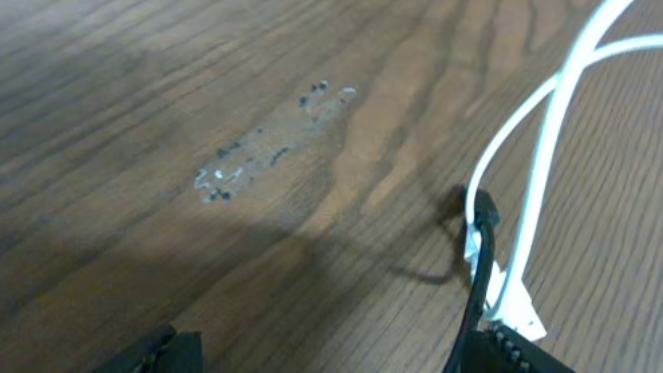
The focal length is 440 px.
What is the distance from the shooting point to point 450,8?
24.1cm

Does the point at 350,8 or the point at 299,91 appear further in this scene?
the point at 350,8

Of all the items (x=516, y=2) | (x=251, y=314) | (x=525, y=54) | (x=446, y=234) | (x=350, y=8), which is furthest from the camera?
(x=516, y=2)

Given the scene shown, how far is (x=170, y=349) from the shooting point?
0.302 feet

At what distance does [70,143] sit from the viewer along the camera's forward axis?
143 millimetres

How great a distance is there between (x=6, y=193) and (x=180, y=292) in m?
0.06

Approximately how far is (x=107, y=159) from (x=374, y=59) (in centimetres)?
12.2

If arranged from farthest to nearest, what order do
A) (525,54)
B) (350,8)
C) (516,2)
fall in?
(516,2), (525,54), (350,8)

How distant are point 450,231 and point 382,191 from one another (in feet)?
0.10

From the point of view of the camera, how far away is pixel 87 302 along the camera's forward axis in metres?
0.12

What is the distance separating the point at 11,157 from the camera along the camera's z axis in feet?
0.45

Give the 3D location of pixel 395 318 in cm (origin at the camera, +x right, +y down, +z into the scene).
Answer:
(2.2, 4.6, 15.0)

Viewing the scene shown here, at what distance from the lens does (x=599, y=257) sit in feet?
0.63

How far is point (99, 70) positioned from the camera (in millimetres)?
159

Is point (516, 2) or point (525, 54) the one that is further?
point (516, 2)

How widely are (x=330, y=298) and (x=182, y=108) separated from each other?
88 mm

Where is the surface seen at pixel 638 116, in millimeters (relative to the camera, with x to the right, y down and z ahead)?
(178, -40, 251)

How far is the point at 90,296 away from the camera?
0.12 meters

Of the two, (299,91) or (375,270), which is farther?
(299,91)

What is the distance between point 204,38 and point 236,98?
31 millimetres

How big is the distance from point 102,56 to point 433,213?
139mm

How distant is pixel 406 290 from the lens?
0.16 m

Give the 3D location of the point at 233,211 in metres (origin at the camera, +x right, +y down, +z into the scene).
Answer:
(-0.034, 0.009, 0.150)
